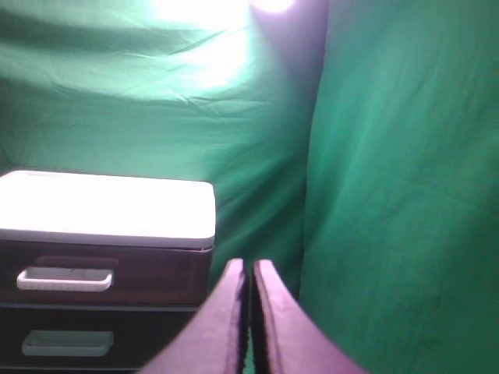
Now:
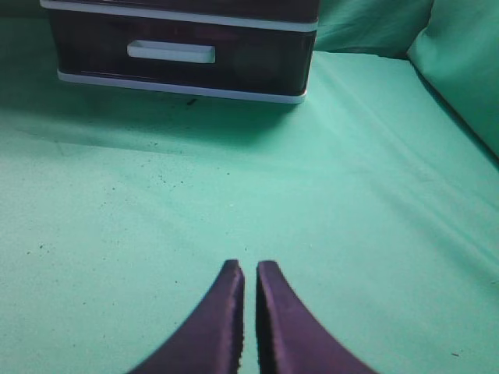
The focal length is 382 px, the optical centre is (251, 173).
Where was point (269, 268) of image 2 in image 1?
on the gripper
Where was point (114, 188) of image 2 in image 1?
out of view
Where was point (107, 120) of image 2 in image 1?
out of view
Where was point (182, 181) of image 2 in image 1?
out of view
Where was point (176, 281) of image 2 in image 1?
out of view
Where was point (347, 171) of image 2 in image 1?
out of view
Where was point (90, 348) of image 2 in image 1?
out of view
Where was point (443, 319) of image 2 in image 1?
out of view
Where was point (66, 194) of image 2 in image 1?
out of view
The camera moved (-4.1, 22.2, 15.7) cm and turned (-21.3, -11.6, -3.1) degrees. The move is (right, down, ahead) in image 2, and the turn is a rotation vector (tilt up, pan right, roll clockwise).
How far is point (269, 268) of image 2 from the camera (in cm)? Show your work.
Same point in image 1: it moves with the camera, so can't triangulate
Depth ≈ 10.7 cm
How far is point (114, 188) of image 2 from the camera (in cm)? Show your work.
Same point in image 1: out of view, so can't triangulate
Depth ≈ 35.5 cm
